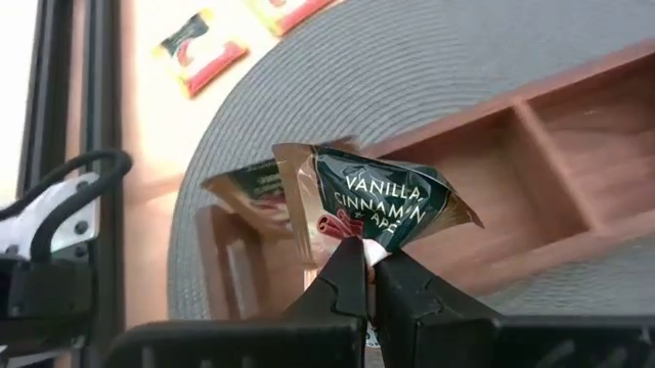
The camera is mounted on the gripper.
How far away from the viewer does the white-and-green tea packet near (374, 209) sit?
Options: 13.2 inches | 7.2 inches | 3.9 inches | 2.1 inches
3.9 inches
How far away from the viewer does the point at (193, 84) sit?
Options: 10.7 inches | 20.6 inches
10.7 inches
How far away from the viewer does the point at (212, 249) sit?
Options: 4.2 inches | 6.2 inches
6.2 inches
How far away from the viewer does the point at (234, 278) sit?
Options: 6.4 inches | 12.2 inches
6.4 inches
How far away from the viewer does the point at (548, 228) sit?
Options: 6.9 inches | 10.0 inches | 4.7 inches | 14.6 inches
6.9 inches
